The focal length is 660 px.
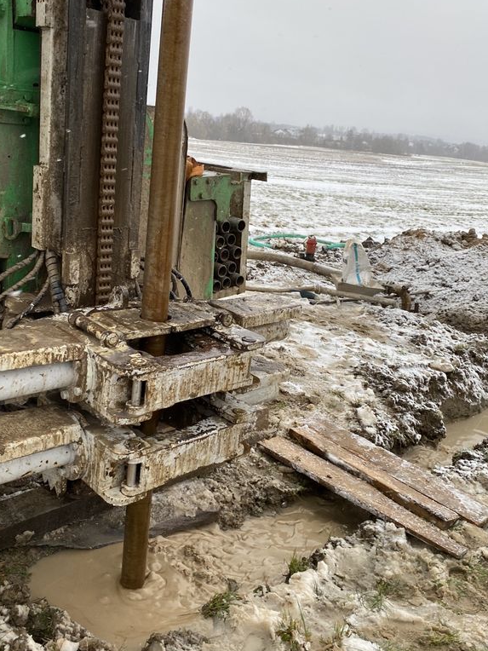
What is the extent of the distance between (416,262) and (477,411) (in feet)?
15.3

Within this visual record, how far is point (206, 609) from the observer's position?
2.87m

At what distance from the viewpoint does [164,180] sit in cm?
241

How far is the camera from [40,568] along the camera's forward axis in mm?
3046

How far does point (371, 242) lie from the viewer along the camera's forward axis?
1187 cm

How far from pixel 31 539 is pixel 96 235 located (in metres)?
1.47

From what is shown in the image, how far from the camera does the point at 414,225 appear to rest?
16651 mm

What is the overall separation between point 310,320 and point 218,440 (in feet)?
15.1

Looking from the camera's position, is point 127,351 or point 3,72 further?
point 3,72

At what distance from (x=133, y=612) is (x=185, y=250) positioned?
80.8 inches

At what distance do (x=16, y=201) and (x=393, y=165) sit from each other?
1741 inches

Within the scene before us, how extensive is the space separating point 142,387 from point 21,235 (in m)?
1.27

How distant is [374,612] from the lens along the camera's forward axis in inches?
116

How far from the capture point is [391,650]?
2699 mm

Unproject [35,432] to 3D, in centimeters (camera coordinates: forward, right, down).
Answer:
(237, -75, 39)

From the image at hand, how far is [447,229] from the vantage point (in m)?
16.5

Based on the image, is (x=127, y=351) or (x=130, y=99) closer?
(x=127, y=351)

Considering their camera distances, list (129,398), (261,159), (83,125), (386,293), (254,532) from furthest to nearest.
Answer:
1. (261,159)
2. (386,293)
3. (254,532)
4. (83,125)
5. (129,398)

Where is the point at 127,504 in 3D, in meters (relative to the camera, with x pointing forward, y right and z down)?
(2.50, -0.44, 0.67)

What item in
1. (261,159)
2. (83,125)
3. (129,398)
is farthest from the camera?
(261,159)

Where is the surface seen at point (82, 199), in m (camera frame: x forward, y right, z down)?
(3.01, -0.75, -0.58)

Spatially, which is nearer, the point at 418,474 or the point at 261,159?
the point at 418,474

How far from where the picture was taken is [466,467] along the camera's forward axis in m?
4.48
